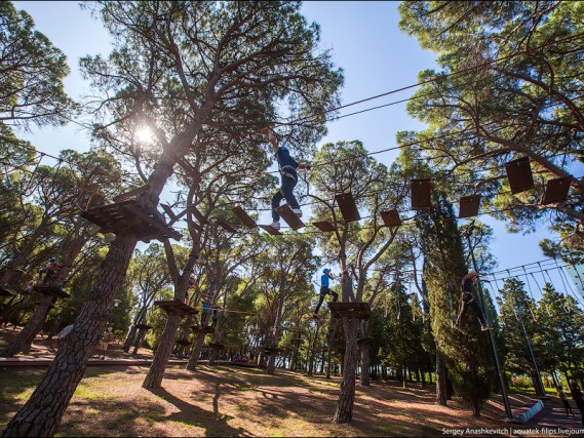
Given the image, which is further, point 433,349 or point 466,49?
point 433,349

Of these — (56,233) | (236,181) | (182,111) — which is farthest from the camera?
(56,233)

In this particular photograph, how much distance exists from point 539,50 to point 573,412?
17144mm

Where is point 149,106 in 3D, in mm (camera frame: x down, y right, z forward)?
(-4069, -5111, 10626)

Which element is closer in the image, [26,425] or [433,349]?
[26,425]

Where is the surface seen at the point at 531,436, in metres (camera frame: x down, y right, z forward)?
(6.32, 6.95, 7.98)

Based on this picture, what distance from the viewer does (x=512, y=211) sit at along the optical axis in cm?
1309

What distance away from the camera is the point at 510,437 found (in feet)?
25.2

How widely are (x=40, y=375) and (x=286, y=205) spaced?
10.3m

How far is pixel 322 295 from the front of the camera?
10975 mm

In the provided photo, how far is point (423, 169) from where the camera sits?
40.0ft

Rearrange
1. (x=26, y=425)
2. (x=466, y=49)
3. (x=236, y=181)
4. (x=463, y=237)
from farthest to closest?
(x=463, y=237) > (x=236, y=181) > (x=466, y=49) > (x=26, y=425)

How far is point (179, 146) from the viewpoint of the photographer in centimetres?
778

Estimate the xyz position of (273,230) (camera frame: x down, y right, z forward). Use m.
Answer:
(0.30, -0.46, 7.52)

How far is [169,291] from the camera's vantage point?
117ft

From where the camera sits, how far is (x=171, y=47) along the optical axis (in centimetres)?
889

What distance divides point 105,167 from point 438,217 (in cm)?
1713

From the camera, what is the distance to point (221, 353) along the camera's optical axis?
132ft

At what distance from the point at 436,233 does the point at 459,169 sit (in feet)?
15.2

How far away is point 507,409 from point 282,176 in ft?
37.8

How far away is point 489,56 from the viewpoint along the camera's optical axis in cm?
832

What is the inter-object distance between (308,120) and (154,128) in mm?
5374

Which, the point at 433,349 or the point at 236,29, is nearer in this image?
the point at 236,29
